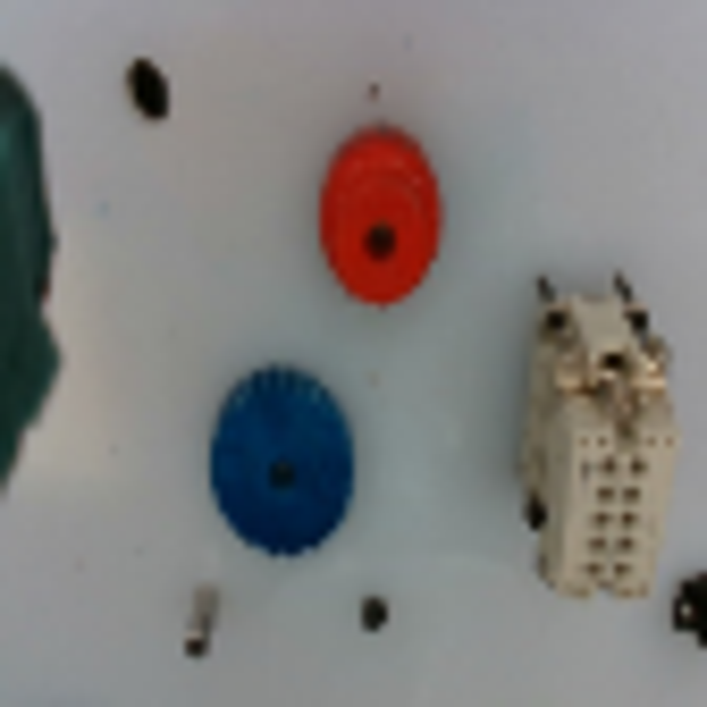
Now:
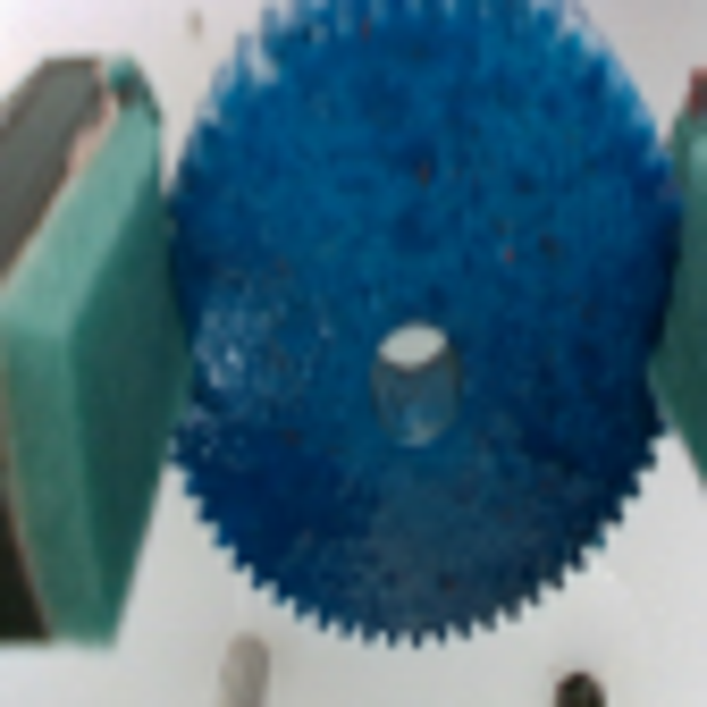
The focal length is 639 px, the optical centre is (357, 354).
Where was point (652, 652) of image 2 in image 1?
out of view
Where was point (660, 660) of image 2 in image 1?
out of view
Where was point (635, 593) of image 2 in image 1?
out of view
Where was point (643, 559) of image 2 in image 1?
out of view
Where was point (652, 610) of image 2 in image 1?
out of view
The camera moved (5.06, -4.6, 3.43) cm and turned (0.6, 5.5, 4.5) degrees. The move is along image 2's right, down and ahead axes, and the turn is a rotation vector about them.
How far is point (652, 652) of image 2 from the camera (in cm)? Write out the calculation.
Same point in image 1: out of view, so can't triangulate
Depth ≈ 29.8 cm
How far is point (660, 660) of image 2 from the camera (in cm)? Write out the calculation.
Same point in image 1: out of view, so can't triangulate
Depth ≈ 30.1 cm
